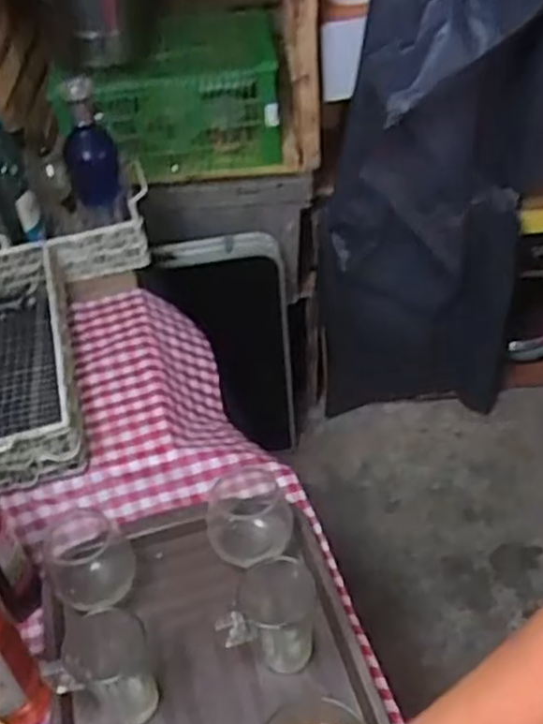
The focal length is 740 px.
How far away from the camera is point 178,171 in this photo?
56.77 inches

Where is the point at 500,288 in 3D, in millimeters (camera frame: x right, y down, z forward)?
(507, -158, 1689)

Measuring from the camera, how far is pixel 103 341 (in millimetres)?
1018

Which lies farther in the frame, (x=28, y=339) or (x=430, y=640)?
(x=430, y=640)

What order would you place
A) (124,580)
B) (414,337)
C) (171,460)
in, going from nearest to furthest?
(124,580) < (171,460) < (414,337)

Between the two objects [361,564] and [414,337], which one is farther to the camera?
[414,337]

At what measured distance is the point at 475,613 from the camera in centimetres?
147.3

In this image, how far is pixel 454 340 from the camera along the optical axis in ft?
5.85

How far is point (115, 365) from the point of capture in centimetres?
98.1

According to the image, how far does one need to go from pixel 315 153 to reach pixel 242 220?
0.18 m

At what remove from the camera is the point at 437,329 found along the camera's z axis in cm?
175.7

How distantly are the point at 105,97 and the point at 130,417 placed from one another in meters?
0.71

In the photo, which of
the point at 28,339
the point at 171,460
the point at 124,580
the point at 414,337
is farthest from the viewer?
the point at 414,337

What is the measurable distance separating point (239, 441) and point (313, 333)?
0.81 meters

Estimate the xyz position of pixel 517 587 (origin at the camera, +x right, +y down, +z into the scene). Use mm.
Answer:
(502, 462, 1495)

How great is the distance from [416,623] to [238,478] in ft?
2.57

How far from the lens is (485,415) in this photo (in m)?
1.84

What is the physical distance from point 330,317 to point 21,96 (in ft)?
2.51

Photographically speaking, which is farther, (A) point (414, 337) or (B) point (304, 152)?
(A) point (414, 337)

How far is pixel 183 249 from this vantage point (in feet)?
4.71

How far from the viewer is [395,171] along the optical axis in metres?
1.39

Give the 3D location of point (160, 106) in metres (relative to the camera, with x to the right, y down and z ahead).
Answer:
(-0.199, -0.452, 1.368)

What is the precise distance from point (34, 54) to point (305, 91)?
1.547 ft
